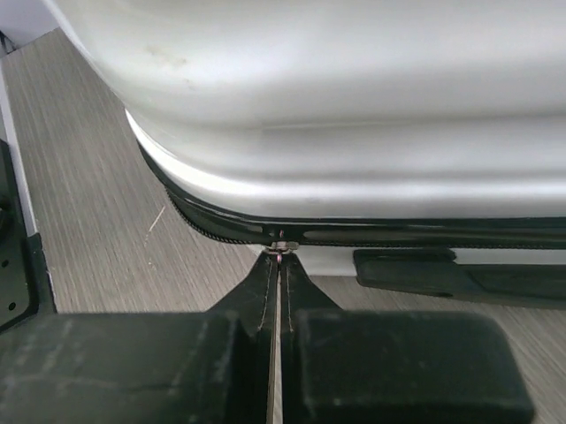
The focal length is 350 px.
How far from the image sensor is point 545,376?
0.194 m

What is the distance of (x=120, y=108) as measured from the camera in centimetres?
34.1

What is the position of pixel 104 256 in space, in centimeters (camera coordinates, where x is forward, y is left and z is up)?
(27.8, 14.5, -3.6)

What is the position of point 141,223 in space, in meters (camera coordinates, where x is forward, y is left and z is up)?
(0.284, 0.117, -0.009)

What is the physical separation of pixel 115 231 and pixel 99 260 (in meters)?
0.025

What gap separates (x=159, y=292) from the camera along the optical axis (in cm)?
25.7

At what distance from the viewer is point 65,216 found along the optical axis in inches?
11.88

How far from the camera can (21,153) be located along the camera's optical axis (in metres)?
0.344

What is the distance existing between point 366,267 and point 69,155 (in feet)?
1.011

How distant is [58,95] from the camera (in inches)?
14.50

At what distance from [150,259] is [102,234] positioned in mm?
54

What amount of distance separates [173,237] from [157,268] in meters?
0.027

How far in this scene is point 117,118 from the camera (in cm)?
33.6

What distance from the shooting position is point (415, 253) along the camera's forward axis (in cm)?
15.7

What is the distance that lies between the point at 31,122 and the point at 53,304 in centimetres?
20.7

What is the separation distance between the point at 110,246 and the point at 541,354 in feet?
1.008

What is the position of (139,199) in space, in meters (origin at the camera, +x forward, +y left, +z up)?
(0.294, 0.124, 0.011)

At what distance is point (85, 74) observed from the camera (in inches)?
14.69
